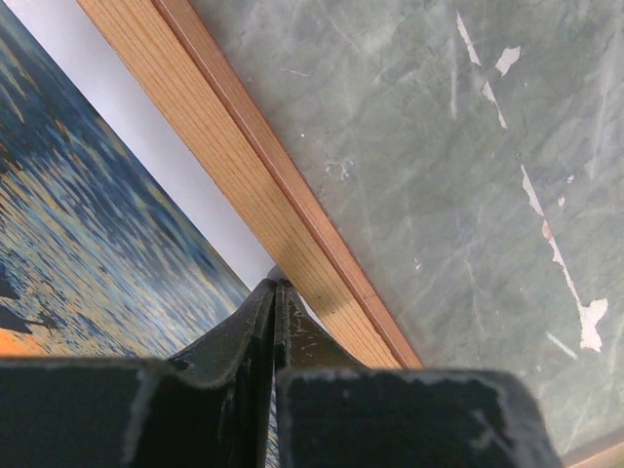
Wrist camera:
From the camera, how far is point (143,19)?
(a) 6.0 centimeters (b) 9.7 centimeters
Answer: (b)
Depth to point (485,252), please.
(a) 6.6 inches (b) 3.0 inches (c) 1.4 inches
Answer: (a)
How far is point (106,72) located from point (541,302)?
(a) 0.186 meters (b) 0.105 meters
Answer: (a)
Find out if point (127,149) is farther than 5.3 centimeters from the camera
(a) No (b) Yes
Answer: (b)
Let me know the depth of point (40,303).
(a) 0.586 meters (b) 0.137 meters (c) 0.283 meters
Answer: (b)
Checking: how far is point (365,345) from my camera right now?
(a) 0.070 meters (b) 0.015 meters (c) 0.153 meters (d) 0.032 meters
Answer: (c)
